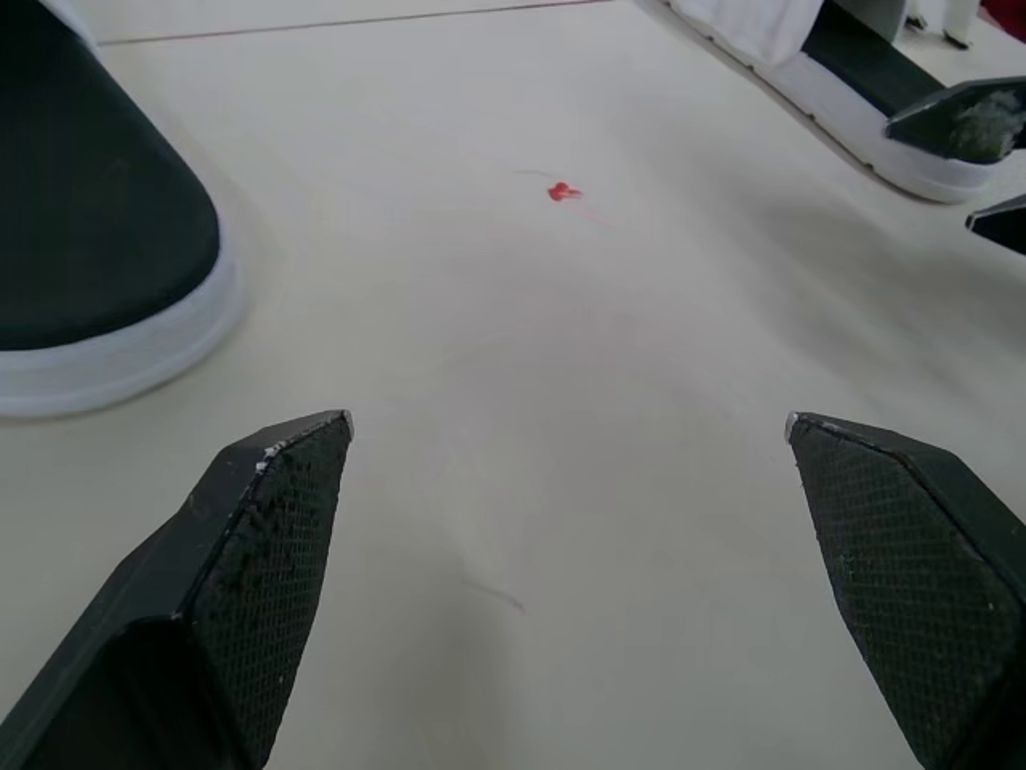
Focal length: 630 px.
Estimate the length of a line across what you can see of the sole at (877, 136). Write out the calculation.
Real size ≈ 18.8 cm
Opposite edges: (697, 31), (977, 195)
Apparent size = √((977 − 697)² + (195 − 31)²) = 324 px
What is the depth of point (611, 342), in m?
0.203
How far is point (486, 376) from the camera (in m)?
0.182
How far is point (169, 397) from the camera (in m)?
0.152
